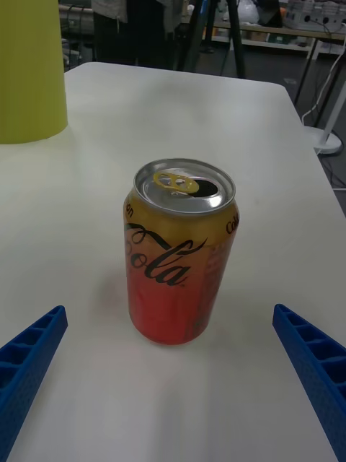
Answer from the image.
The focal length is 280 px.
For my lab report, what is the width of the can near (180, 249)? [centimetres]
A grasp on the can near (180, 249) requires a jaw opening of about 6.3 cm.

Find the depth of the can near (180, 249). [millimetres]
In this image, the depth of the can near (180, 249) is roughly 145 mm.

